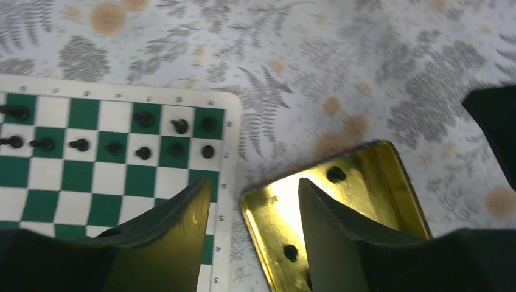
- the yellow-gold square tin tray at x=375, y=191 L-R distance from jaws: 140 millimetres to the right.
- the black pawn at x=13, y=141 side relative to gripper (left/right): Left.
- the yellow-gold square tin tray depth (from camera): 311 millimetres.
- fingertips to the black pawn at x=13, y=141 along approach axis: 116 millimetres.
